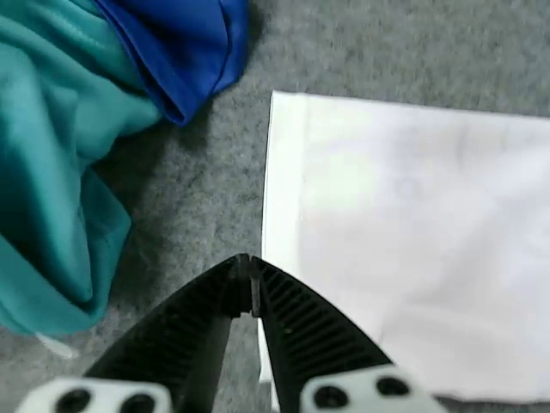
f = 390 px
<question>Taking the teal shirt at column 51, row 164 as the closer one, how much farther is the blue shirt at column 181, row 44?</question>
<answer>Around 7.0cm</answer>
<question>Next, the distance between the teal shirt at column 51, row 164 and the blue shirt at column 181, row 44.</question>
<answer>Around 10.2cm</answer>
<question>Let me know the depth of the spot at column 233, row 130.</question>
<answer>Around 21.2cm</answer>
